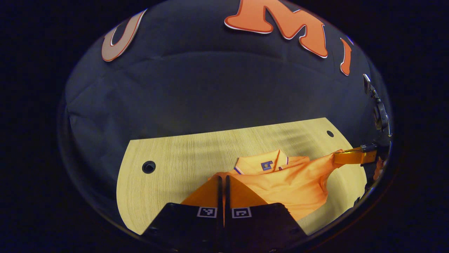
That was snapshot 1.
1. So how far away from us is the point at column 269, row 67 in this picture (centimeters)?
approx. 24.9 cm
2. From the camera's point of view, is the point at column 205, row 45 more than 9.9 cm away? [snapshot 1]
yes
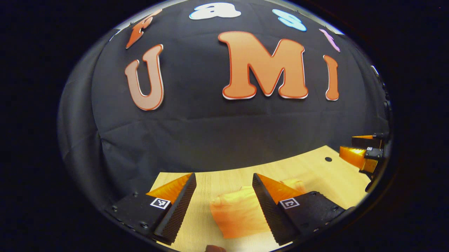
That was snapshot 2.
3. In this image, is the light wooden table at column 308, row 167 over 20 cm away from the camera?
yes
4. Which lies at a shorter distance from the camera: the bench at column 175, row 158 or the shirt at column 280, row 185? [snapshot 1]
the shirt
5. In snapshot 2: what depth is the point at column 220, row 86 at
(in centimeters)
approx. 37.9 cm
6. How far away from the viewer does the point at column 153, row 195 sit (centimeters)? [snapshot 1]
approx. 21.4 cm
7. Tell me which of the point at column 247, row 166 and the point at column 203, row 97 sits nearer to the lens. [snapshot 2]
the point at column 203, row 97
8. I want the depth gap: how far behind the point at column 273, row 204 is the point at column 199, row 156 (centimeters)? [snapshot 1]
approx. 27.5 cm
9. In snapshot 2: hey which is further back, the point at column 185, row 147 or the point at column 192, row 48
the point at column 185, row 147
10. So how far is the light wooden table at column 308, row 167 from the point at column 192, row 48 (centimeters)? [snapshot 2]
approx. 81.0 cm
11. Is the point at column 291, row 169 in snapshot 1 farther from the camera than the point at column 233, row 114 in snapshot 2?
no
